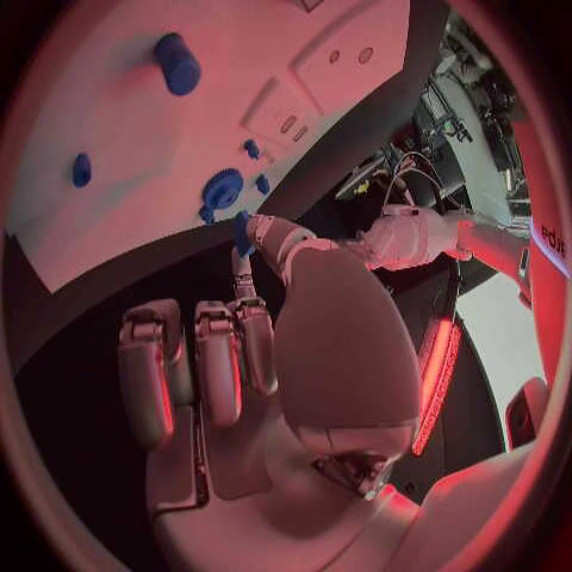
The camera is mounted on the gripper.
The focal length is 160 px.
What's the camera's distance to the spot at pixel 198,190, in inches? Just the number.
6.9
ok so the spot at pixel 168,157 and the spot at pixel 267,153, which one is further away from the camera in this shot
spot at pixel 267,153
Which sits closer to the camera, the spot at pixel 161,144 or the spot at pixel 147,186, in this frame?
spot at pixel 161,144
